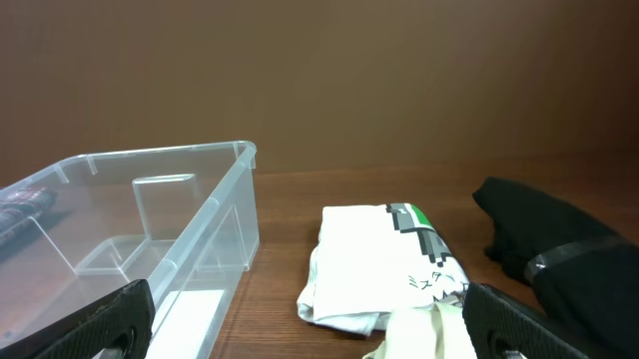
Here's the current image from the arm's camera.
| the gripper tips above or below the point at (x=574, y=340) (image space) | above |
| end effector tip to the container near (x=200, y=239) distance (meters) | 0.185 |
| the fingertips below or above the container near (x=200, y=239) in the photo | below |
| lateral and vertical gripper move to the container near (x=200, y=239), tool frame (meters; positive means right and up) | (-0.093, -0.079) |
